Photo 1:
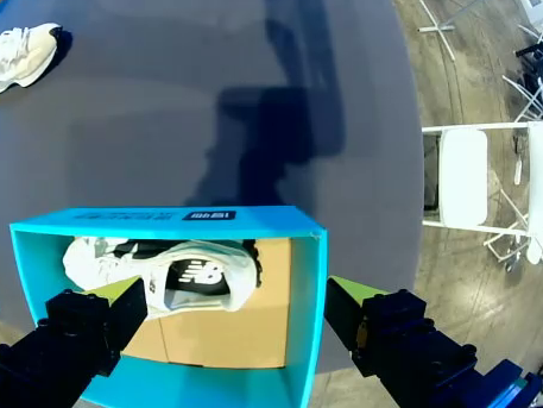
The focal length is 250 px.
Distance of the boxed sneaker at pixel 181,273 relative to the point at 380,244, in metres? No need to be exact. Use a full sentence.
The estimated distance from the boxed sneaker at pixel 181,273 to the point at 380,244 is 0.31 m.
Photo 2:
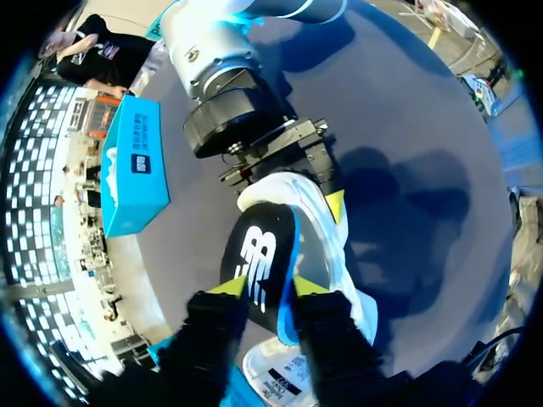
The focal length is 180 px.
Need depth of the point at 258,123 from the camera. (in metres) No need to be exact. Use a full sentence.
The distance between the lens and the point at 258,123 is 0.13 m.
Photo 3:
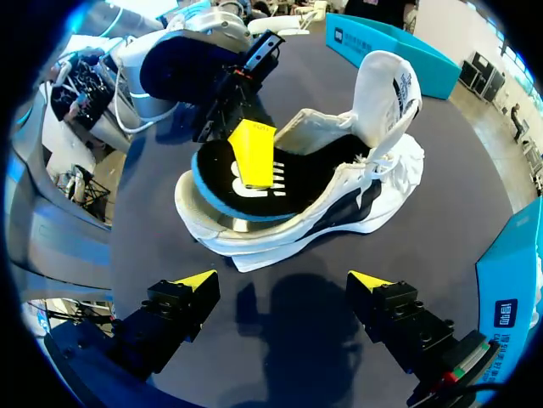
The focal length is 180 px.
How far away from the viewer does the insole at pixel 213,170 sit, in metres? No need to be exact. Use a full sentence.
The distance from the camera to the insole at pixel 213,170 is 0.10 m.
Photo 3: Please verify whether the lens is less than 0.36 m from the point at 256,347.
yes
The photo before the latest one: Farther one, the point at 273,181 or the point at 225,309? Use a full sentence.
Comparing the point at 225,309 and the point at 273,181, the more distant object is the point at 273,181.
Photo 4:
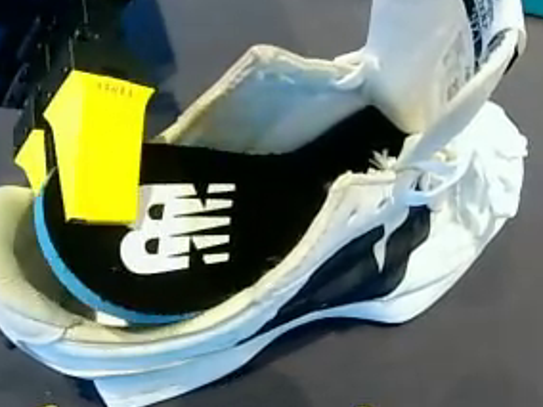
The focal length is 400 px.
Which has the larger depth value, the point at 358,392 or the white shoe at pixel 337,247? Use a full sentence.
When the point at 358,392 and the white shoe at pixel 337,247 are compared by camera distance, the farther is the point at 358,392.
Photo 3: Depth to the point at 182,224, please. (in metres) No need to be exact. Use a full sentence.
Relative to the camera, the point at 182,224 sits at a depth of 0.22 m.
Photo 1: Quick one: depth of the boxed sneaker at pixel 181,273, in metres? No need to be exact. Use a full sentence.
The boxed sneaker at pixel 181,273 is at a depth of 0.31 m.
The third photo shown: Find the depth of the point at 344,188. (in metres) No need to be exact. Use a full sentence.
The distance between the lens and the point at 344,188 is 0.11 m.
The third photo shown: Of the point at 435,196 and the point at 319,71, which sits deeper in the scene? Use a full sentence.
As for the point at 435,196 and the point at 319,71, the farther away is the point at 319,71.
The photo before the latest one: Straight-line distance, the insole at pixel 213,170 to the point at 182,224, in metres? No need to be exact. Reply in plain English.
Straight-line distance, the insole at pixel 213,170 to the point at 182,224: 0.17 m.
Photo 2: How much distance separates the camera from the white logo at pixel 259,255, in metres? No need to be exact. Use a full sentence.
From the lens, the white logo at pixel 259,255 is about 0.12 m away.
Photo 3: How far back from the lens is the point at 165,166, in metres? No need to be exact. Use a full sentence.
The point at 165,166 appears at a camera distance of 0.27 m.
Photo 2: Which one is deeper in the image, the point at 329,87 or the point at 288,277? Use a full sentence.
Between the point at 288,277 and the point at 329,87, the object deeper in the scene is the point at 329,87.
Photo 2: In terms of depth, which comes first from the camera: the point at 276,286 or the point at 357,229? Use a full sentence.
The nearer to the camera, of the point at 276,286 and the point at 357,229, is the point at 276,286.
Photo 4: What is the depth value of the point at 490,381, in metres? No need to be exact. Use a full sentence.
The estimated depth of the point at 490,381 from the camera is 0.19 m.
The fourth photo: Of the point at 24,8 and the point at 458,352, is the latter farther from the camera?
yes
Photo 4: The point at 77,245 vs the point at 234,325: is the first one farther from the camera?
no
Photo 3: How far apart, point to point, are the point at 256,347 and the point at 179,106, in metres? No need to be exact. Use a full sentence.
The real-world distance between the point at 256,347 and the point at 179,106 is approximately 0.51 m.
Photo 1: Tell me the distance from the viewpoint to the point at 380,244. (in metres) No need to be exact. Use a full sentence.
In camera coordinates, the point at 380,244 has a depth of 0.38 m.
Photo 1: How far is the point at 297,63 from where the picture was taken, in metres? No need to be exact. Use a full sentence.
The point at 297,63 appears at a camera distance of 0.33 m.
